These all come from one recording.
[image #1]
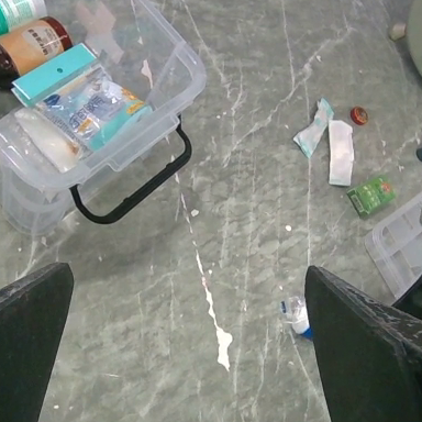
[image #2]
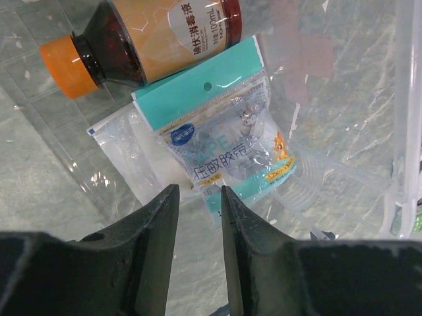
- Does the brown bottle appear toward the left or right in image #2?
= left
